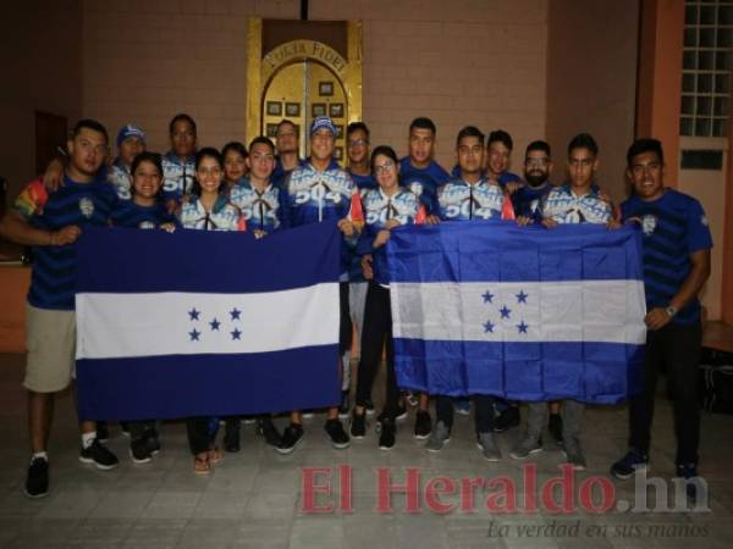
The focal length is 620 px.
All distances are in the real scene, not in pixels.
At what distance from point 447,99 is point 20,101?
5079 millimetres

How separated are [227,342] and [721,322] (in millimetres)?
5304

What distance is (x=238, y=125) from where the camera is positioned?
8086mm

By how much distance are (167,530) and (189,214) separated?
5.21 ft

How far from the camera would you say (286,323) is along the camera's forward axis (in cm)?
326

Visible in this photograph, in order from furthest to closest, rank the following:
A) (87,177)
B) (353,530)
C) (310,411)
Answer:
(310,411)
(87,177)
(353,530)

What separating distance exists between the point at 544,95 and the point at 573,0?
4.22ft

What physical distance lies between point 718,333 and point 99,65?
777 centimetres

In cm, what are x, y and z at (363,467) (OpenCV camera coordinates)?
(-2, 99, 316)

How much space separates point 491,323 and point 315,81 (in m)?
5.39

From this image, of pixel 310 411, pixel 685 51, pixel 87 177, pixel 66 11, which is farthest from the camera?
pixel 66 11

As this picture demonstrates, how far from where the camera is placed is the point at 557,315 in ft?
10.6

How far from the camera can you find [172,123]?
432cm

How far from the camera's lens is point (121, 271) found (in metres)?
3.10

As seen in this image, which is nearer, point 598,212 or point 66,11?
point 598,212

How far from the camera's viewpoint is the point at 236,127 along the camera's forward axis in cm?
809

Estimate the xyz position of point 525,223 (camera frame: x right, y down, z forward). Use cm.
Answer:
(85, -27, 329)

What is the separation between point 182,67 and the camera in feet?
26.2

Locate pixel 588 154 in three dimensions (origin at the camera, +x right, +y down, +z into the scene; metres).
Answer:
(1.16, -0.63, 3.21)

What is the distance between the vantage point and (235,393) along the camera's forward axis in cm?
319

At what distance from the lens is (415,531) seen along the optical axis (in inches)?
98.4

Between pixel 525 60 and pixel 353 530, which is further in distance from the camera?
pixel 525 60

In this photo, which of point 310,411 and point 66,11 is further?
point 66,11
